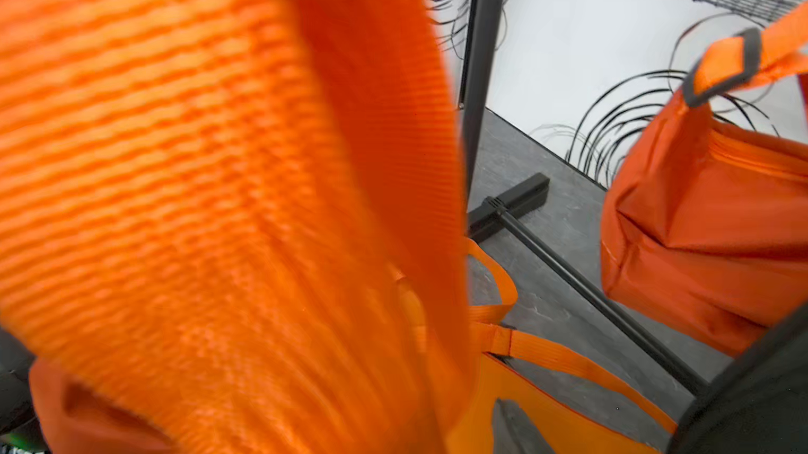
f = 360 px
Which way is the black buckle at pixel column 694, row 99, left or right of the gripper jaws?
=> right
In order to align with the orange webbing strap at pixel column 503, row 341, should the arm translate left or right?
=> right
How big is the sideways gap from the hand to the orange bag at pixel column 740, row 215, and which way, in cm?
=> 18.6cm to the right
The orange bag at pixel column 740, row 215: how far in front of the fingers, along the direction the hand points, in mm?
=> roughly 117mm
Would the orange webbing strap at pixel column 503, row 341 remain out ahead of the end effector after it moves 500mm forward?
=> no
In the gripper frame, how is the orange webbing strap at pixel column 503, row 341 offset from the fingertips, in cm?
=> 9.9cm to the right; 18.8cm down; 21.6cm forward
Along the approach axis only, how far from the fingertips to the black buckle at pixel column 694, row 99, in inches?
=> roughly 4.4in
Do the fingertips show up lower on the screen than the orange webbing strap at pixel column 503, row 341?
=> yes
